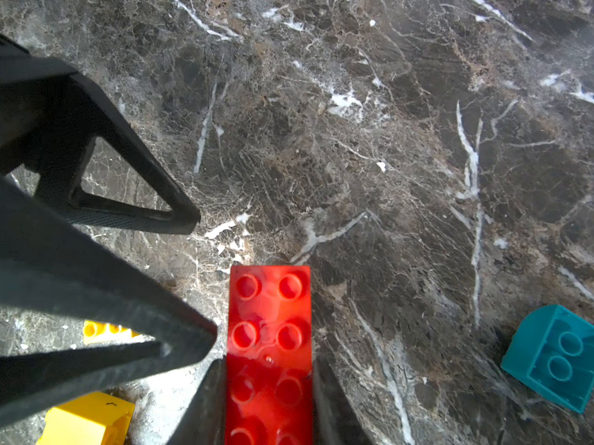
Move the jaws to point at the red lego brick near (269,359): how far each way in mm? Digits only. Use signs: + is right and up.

(1, 10)

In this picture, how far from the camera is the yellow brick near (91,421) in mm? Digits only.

154

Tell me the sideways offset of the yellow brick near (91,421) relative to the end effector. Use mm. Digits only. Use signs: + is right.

-108

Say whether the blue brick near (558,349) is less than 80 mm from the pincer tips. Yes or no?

no

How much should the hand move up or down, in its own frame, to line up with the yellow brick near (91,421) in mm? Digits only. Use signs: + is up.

-80

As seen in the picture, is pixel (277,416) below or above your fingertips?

below

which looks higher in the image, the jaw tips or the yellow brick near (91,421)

the jaw tips

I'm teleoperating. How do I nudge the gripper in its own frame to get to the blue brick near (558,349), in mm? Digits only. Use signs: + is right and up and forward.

(179, -42, 45)

